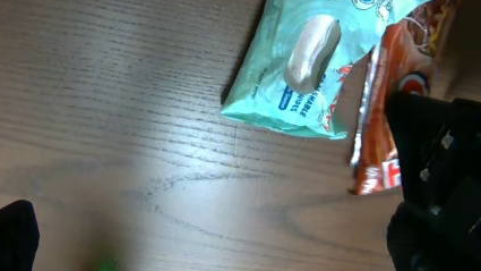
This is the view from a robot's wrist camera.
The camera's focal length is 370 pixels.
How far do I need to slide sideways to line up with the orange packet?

Right 114 mm

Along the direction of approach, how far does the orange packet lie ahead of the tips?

131 mm

